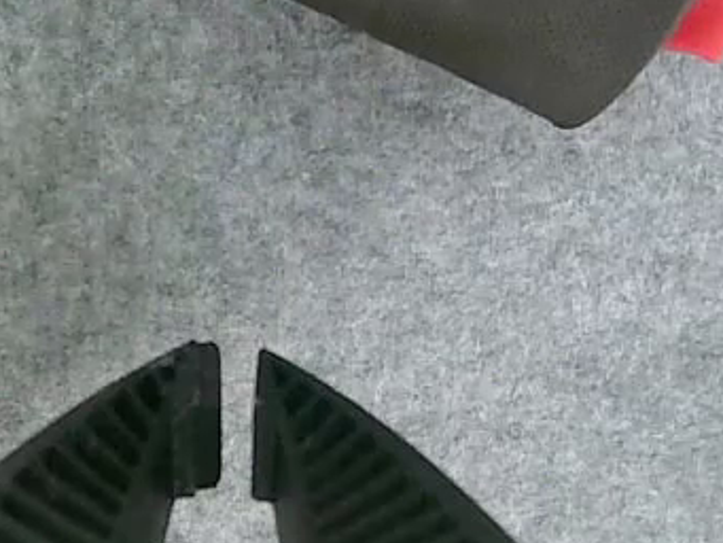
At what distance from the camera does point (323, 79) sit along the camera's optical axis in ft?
0.78

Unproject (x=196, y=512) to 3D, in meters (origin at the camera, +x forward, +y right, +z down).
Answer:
(0.278, -0.048, 0.069)

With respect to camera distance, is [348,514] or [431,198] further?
[431,198]

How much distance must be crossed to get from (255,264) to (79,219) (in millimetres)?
47

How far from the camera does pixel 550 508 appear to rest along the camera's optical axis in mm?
305

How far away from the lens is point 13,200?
23.1 cm

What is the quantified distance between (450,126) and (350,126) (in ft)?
0.09

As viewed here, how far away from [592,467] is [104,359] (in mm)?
149

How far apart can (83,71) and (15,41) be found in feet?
0.06

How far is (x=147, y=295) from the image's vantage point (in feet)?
0.82

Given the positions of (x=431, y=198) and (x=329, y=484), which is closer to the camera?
(x=329, y=484)

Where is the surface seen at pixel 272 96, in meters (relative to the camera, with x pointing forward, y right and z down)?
(0.236, -0.022, -0.043)

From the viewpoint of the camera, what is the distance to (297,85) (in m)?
0.24

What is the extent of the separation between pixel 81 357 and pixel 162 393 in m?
0.14

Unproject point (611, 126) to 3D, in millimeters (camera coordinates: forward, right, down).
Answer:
(260, 65, -38)

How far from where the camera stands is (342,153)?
246 mm

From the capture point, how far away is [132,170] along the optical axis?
0.770 feet

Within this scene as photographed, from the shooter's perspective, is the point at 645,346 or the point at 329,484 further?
the point at 645,346

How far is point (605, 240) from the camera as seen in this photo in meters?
0.27

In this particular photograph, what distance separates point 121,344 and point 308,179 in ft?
0.22

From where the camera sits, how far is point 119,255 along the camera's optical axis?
0.24 meters
